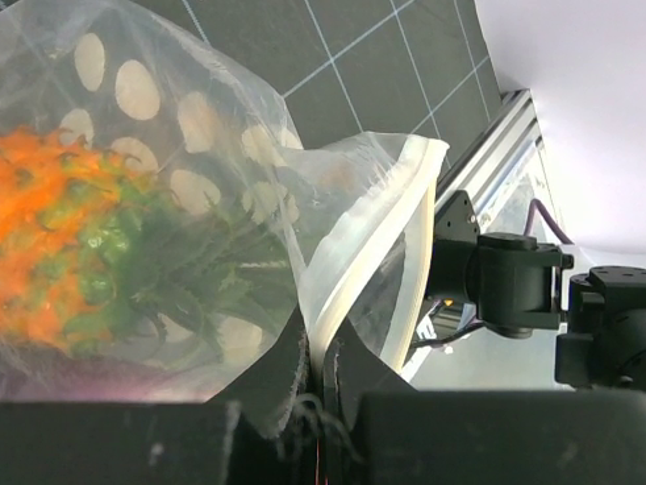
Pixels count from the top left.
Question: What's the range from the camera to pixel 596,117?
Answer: 25.6 inches or so.

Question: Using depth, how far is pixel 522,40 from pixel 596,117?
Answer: About 5.4 inches apart.

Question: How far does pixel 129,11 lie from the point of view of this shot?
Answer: 12.9 inches from the camera.

